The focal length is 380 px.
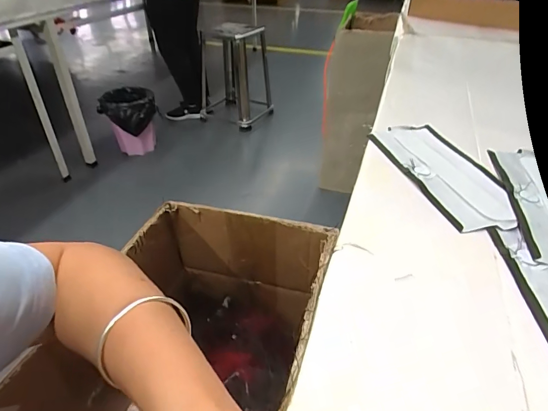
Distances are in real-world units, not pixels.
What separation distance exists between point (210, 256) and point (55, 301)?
29.2cm

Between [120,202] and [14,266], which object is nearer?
[14,266]

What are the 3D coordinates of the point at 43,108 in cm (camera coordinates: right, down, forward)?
(-93.9, -39.6, 155.8)

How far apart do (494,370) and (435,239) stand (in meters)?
0.14

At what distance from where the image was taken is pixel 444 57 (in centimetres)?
74.5

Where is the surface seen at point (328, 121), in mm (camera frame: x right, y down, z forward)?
(212, -326, 1477)

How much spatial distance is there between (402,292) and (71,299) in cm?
26.3

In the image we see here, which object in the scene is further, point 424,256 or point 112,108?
point 112,108

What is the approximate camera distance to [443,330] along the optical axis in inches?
12.15

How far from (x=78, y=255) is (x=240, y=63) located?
1.91 m

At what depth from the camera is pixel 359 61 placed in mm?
1317

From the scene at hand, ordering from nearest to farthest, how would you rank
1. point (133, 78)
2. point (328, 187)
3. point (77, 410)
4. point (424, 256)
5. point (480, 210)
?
point (424, 256) → point (480, 210) → point (77, 410) → point (328, 187) → point (133, 78)

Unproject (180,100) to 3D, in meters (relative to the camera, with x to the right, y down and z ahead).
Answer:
(-0.524, -0.588, 2.137)

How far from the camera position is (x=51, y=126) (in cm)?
157.1

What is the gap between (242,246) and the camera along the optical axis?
531 millimetres

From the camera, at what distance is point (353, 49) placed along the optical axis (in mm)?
1273

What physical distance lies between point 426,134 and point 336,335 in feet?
1.26

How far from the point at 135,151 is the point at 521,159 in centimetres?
163.8

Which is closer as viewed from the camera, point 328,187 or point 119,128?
point 328,187

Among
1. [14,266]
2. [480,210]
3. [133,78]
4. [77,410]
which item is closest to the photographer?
[14,266]

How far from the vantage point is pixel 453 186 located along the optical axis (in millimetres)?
464

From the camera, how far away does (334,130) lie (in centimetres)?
140.6

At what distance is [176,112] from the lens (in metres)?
2.17
